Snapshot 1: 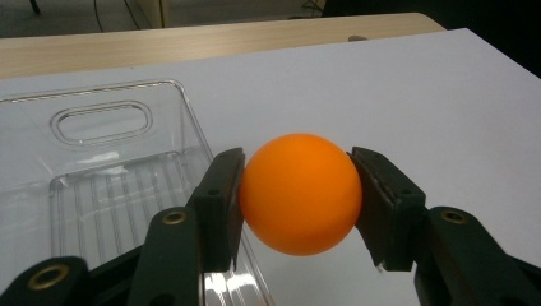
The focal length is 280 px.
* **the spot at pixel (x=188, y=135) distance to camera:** 20.0 cm
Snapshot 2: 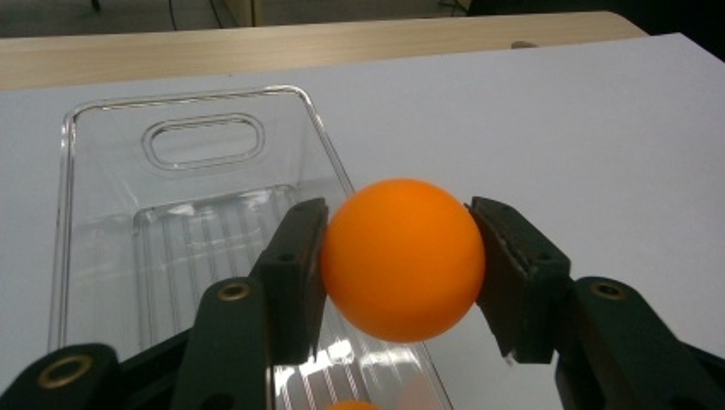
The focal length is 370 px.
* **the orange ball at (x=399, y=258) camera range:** 6.8 cm
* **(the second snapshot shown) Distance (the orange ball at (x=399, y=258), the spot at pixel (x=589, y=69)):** 44.0 cm
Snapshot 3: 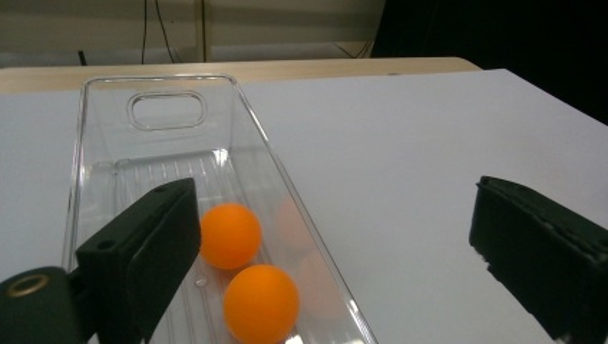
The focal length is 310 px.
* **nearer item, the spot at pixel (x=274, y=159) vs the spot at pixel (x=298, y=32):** the spot at pixel (x=274, y=159)
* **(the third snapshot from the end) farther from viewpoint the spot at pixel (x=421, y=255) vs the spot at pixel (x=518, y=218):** the spot at pixel (x=518, y=218)
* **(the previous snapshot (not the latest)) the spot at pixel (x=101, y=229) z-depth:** 19.7 cm
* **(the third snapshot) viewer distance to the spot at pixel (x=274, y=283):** 16.2 cm
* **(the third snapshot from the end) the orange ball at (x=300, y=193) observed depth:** 6.8 cm
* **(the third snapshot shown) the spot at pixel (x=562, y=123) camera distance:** 47.0 cm
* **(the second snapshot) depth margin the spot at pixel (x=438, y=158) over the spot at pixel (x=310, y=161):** 8.2 cm
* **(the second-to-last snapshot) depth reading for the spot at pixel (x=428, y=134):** 29.2 cm
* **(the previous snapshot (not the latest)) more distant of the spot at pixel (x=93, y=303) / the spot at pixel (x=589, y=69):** the spot at pixel (x=589, y=69)
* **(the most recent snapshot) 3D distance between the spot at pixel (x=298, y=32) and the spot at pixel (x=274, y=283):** 160.6 cm
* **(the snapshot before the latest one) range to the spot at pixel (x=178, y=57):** 32.8 cm
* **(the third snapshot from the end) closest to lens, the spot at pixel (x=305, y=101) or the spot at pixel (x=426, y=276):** the spot at pixel (x=426, y=276)
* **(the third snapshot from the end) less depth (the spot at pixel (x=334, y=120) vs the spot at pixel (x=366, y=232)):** the spot at pixel (x=366, y=232)
